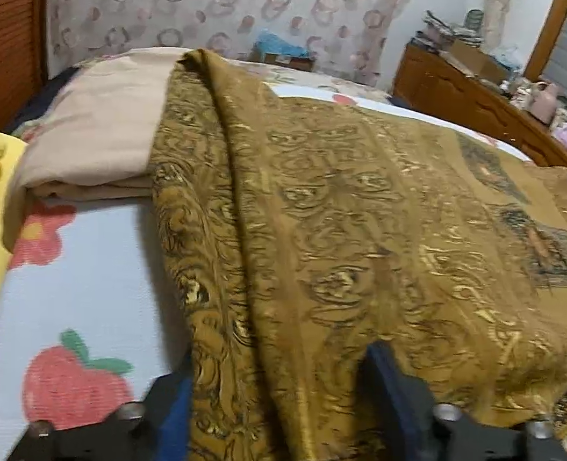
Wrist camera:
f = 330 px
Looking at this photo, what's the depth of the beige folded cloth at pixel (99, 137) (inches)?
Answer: I'd say 6.8 in.
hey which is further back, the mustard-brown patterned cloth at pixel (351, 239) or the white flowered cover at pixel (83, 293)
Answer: The mustard-brown patterned cloth sits farther back.
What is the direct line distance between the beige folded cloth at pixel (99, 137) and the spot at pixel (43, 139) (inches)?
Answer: About 1.9 in apart.
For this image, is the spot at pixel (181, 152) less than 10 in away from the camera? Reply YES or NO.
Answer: YES
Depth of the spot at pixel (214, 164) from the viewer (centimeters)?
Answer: Its depth is about 17.5 cm.
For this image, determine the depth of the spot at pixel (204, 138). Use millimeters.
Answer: Maybe 188 mm.
